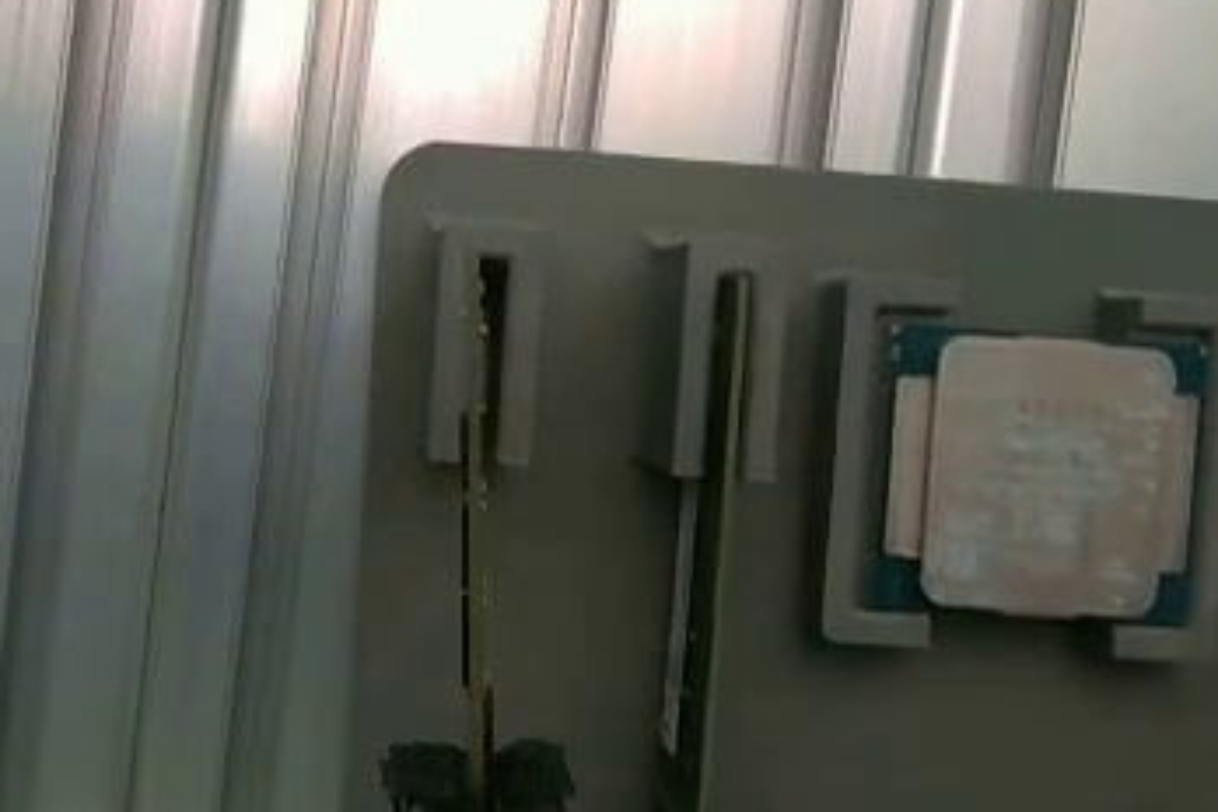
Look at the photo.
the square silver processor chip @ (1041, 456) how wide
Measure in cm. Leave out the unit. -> 4.8
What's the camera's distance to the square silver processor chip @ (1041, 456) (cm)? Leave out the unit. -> 21.4
